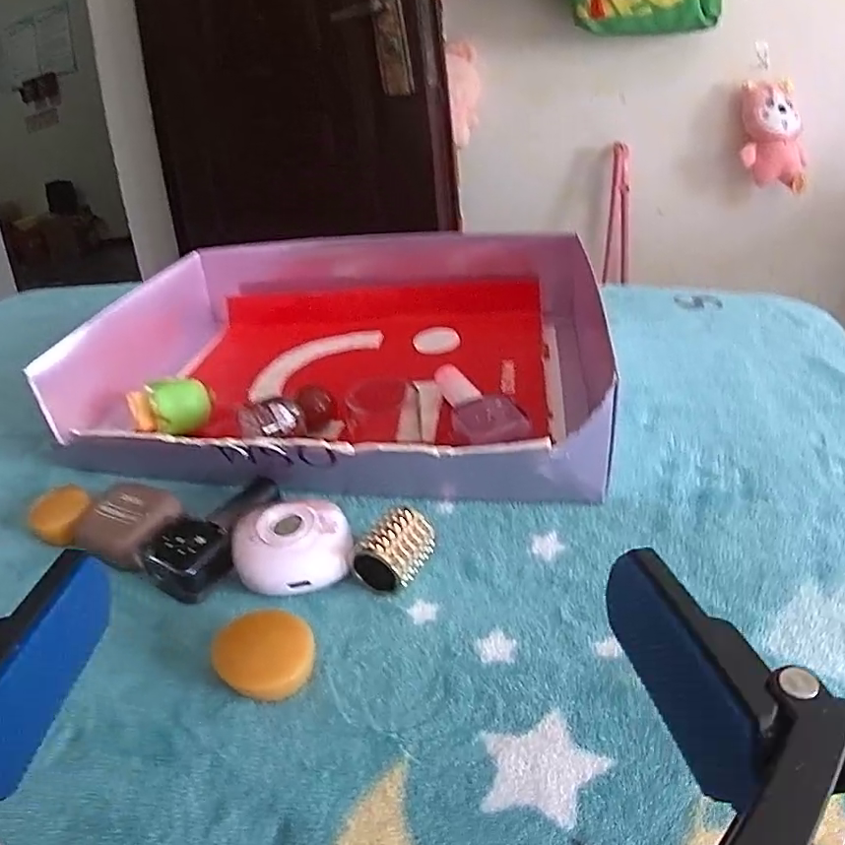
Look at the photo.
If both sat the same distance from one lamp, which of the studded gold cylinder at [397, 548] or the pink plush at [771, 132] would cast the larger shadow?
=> The pink plush.
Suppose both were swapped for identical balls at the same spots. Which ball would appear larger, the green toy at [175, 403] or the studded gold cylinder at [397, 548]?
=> The studded gold cylinder.
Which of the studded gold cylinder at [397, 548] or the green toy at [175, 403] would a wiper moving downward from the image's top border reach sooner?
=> The green toy.
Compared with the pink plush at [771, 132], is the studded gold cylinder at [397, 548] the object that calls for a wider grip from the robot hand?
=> No.
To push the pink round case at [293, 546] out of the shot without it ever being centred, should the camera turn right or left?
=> Right.
